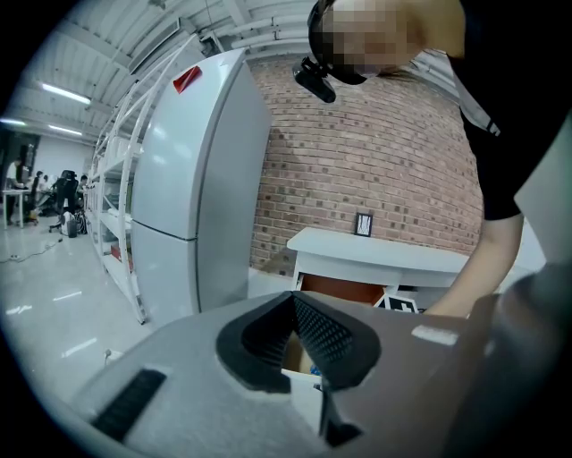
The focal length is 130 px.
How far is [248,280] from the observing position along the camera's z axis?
96.3cm

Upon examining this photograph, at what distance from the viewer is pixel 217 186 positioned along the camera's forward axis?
1.605ft

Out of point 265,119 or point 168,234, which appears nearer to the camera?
point 168,234

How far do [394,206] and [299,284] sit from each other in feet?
2.817

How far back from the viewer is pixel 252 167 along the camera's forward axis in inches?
28.93

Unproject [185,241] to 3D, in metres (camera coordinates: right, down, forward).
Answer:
(-0.341, 0.047, 0.377)

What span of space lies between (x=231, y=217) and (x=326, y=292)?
53.8 cm

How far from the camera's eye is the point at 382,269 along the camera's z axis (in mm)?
330

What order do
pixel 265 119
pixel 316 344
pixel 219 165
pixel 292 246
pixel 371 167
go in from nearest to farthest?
pixel 316 344
pixel 292 246
pixel 219 165
pixel 265 119
pixel 371 167

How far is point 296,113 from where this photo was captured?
85.2 cm

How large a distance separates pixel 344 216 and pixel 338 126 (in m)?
0.656

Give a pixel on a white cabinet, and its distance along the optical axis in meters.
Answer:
(197, 179), 0.370 meters

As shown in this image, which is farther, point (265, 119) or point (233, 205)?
point (265, 119)

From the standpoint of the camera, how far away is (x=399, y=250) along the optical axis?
47.1 centimetres

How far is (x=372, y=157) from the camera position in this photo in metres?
0.788

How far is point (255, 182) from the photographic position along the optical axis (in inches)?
31.68

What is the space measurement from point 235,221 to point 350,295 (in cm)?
62.5

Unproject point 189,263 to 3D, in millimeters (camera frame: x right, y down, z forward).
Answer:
(-346, 128, 398)
